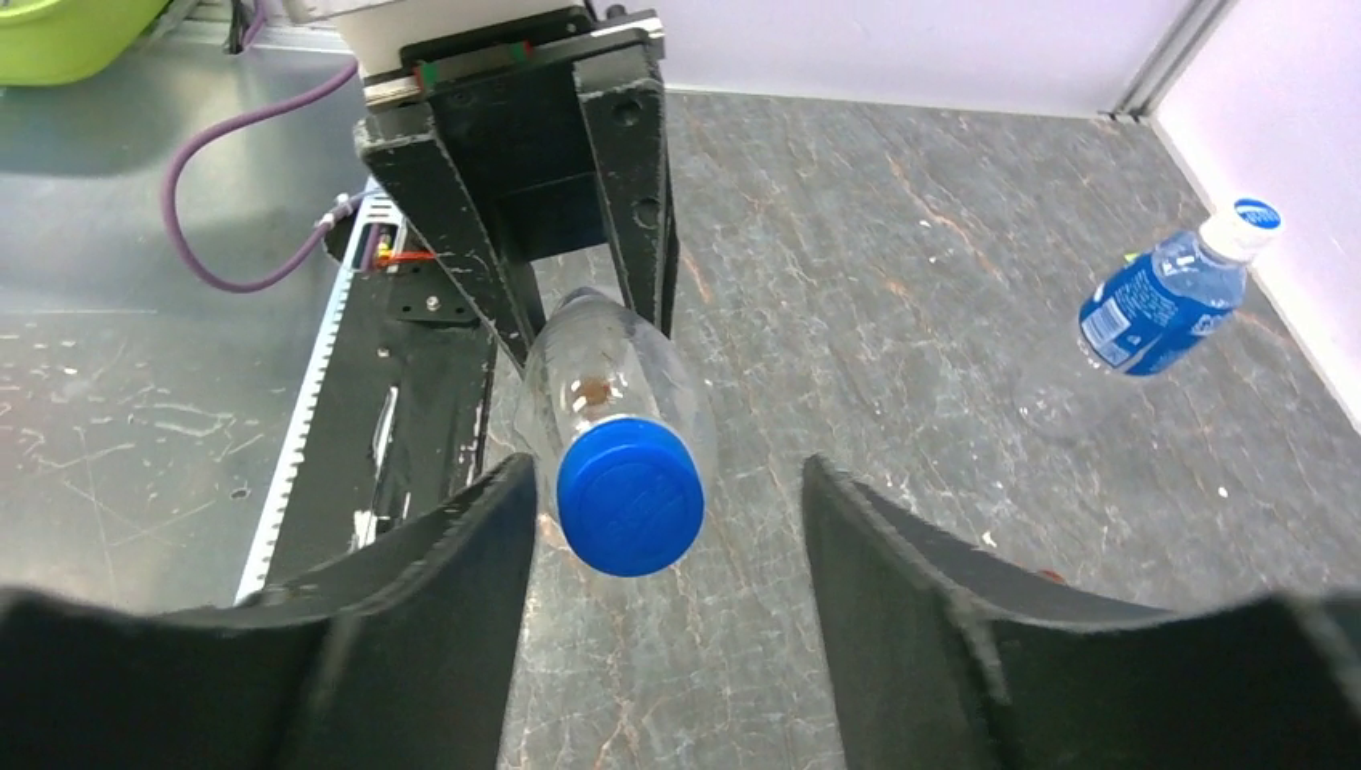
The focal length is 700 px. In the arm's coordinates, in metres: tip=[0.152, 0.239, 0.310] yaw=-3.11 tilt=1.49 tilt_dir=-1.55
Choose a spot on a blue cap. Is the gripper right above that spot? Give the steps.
Blue cap: pixel (631, 490)
Where the gripper would land: (669, 465)
Error right in the image: about -0.008 m
Error up in the image: about -0.010 m
Image right, in the arm's axes = (cos(yaw), sin(yaw)) = (cos(-3.11), sin(-3.11)) = (-1.000, -0.032)
Image up, in the arm's axes = (-sin(yaw), cos(yaw)) = (0.032, -1.000)
Move = error right * image right + error up * image up = -0.008 * (-1.000, -0.032) + (-0.010) * (0.032, -1.000) = (0.008, 0.010) m
Goal = tip + move = (0.152, 0.239) + (0.008, 0.010) = (0.160, 0.249) m
Length of the move = sqrt(0.008^2 + 0.010^2) = 0.013 m
Lined up (within 0.02 m)? 0.013 < 0.02, so yes
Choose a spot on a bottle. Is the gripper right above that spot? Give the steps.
Bottle: pixel (1169, 297)
Where the gripper would land: (669, 465)
Error right in the image: about 0.307 m
Error up in the image: about 0.198 m
Image right, in the arm's axes = (cos(yaw), sin(yaw)) = (cos(-3.11), sin(-3.11)) = (-1.000, -0.032)
Image up, in the arm's axes = (-sin(yaw), cos(yaw)) = (0.032, -1.000)
Move = error right * image right + error up * image up = 0.307 * (-1.000, -0.032) + 0.198 * (0.032, -1.000) = (-0.301, -0.208) m
Goal = tip + move = (0.152, 0.239) + (-0.301, -0.208) = (-0.149, 0.031) m
Length of the move = sqrt((-0.301)^2 + (-0.208)^2) = 0.366 m
Lined up (within 0.02 m)? 0.366 >= 0.02, so no
